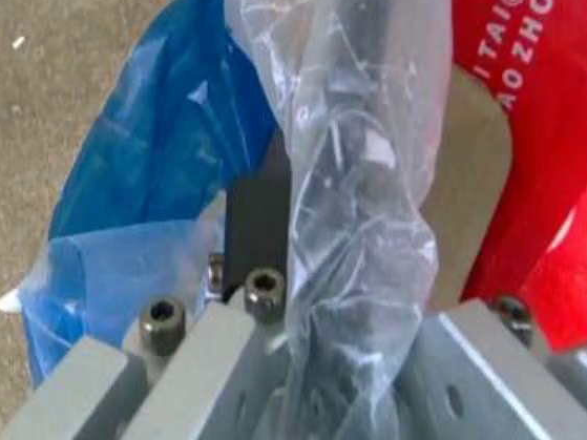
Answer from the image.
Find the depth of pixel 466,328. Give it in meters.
0.092 meters
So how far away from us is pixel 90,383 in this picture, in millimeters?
79 millimeters
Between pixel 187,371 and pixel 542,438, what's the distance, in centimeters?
5.0 centimeters
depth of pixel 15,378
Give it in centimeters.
37.5 centimeters
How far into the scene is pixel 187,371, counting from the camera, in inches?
3.2 inches
